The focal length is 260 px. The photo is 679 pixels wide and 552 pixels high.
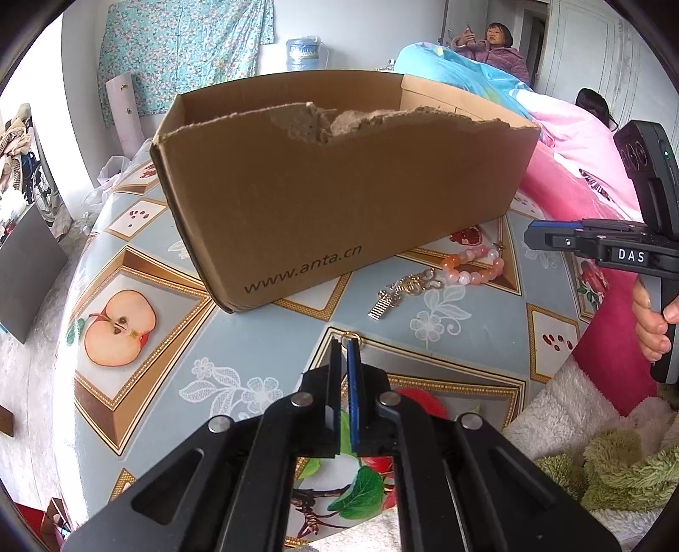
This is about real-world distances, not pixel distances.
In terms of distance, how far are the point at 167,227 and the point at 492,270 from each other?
287mm

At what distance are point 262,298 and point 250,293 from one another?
1.0 cm

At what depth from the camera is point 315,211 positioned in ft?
0.406

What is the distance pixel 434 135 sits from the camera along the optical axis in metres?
0.118

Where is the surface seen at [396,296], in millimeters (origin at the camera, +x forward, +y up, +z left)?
(169, -7, -37)

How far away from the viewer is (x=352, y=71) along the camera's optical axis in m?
0.247

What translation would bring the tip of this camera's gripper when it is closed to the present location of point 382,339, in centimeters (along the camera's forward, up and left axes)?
(1.9, 0.4, -2.5)

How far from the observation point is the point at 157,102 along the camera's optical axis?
119.3 cm

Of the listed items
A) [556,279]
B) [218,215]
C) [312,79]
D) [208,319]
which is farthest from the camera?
[312,79]

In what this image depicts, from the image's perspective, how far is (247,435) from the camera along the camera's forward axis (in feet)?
0.223

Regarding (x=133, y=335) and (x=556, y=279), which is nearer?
(x=133, y=335)

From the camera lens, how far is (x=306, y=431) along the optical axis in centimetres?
7.2

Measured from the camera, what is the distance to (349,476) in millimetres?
100

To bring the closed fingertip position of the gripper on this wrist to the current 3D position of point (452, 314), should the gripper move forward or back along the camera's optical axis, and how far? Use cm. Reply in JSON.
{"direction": "forward", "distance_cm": 3.1}

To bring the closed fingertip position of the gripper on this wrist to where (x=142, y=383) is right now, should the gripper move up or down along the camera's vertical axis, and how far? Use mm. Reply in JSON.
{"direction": "down", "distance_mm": 24}

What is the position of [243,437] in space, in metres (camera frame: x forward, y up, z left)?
(0.067, -0.046, 0.030)

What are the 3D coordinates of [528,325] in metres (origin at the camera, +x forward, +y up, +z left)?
(0.157, -0.030, -0.142)

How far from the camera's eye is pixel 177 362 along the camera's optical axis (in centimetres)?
12.9

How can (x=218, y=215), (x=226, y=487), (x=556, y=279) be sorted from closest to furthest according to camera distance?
1. (x=226, y=487)
2. (x=218, y=215)
3. (x=556, y=279)

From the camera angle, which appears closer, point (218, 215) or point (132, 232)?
point (218, 215)

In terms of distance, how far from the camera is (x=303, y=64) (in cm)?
136.3

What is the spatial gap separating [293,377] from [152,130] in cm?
222.1

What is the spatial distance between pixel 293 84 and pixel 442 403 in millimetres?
336

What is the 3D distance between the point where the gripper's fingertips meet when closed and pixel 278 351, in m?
0.036

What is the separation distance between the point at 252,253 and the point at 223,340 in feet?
0.192

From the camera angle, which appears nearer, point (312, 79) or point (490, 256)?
point (490, 256)

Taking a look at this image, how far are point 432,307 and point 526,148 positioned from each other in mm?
178
